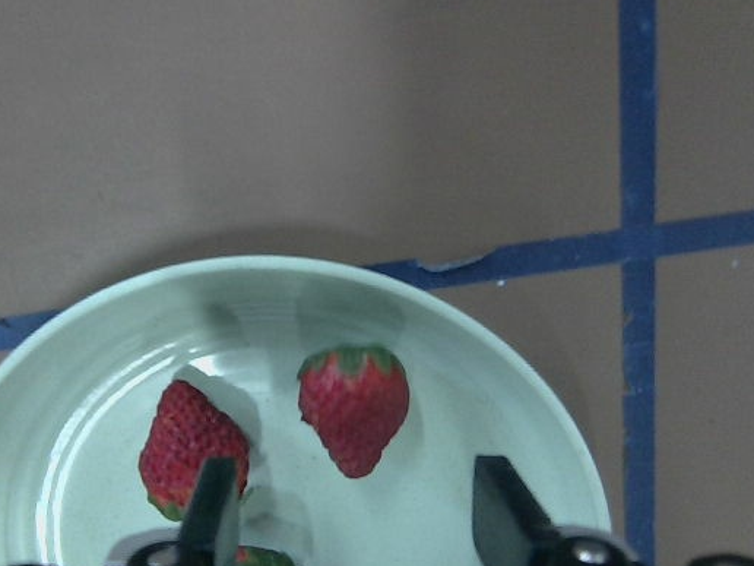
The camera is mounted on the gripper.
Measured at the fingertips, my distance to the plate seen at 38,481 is 4 inches.
